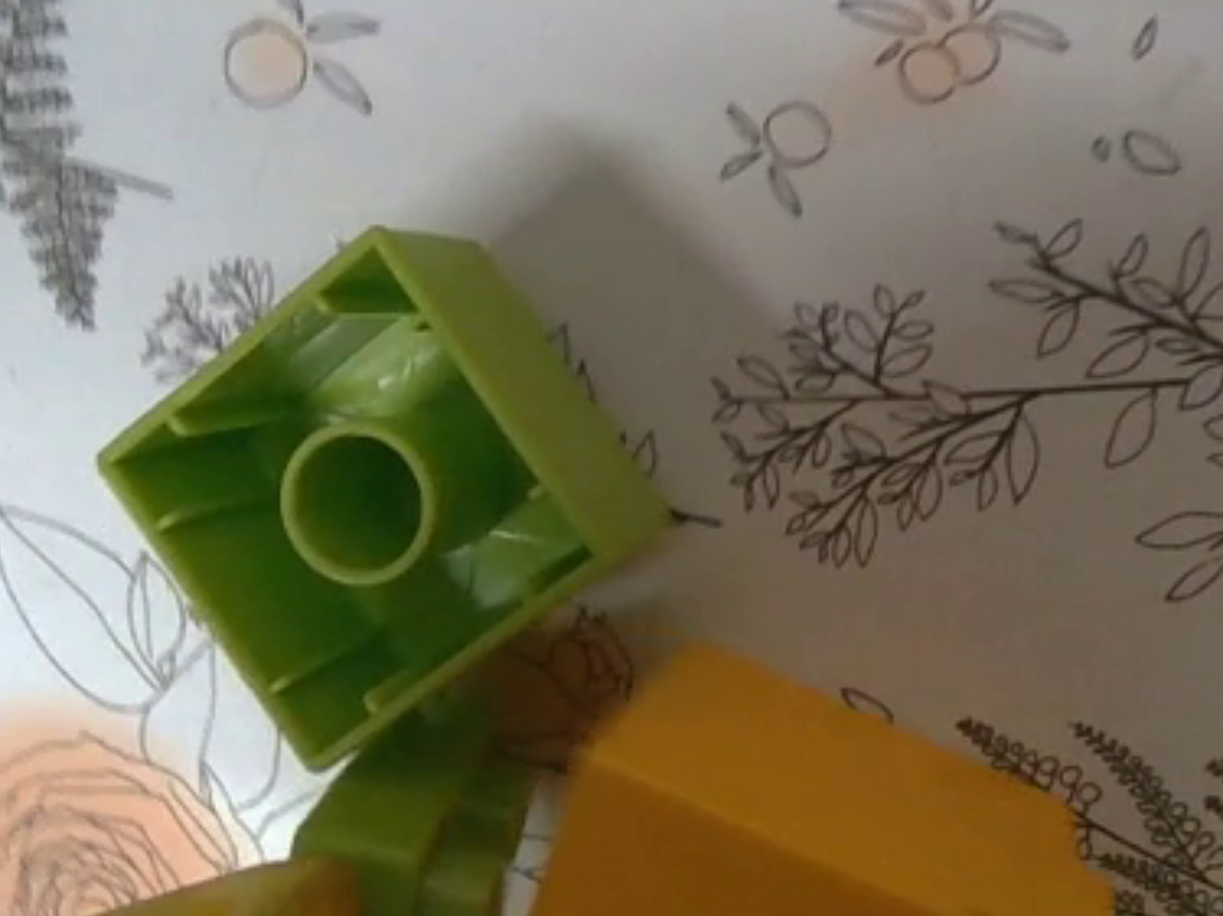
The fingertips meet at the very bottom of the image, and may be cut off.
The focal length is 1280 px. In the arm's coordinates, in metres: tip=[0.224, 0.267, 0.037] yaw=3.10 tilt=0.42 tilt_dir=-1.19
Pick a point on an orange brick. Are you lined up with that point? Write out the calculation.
Orange brick: pixel (810, 904)
Going straight down, the gripper lands at: (802, 911)
Offset right in the picture ~ 0.001 m
Offset up in the picture ~ 0.003 m
Picture right, in the arm's axes = (cos(yaw), sin(yaw)) = (cos(3.10), sin(3.10)) = (-0.999, 0.042)
Picture up, in the arm's axes = (-sin(yaw), cos(yaw)) = (-0.042, -0.999)
Move = offset right * picture right + offset up * picture up = 0.001 * (-0.999, 0.042) + 0.003 * (-0.042, -0.999) = (-0.001, -0.003) m
Goal = tip + move = (0.224, 0.267) + (-0.001, -0.003) = (0.223, 0.264) m
Distance to move = sqrt((-0.001)**2 + (-0.003)**2) = 0.003 m
Lined up (within 0.02 m)? 0.003 < 0.02, so yes
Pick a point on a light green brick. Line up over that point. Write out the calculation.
Light green brick: pixel (370, 497)
Going straight down, the gripper lands at: (802, 911)
Offset right in the picture ~ -0.038 m
Offset up in the picture ~ 0.029 m
Picture right, in the arm's axes = (cos(yaw), sin(yaw)) = (cos(3.10), sin(3.10)) = (-0.999, 0.042)
Picture up, in the arm's axes = (-sin(yaw), cos(yaw)) = (-0.042, -0.999)
Move = offset right * picture right + offset up * picture up = -0.038 * (-0.999, 0.042) + 0.029 * (-0.042, -0.999) = (0.037, -0.031) m
Goal = tip + move = (0.224, 0.267) + (0.037, -0.031) = (0.261, 0.236) m
Distance to move = sqrt(0.037**2 + (-0.031)**2) = 0.048 m
Lined up before moving (within 0.02 m)? 0.048 >= 0.02, so no
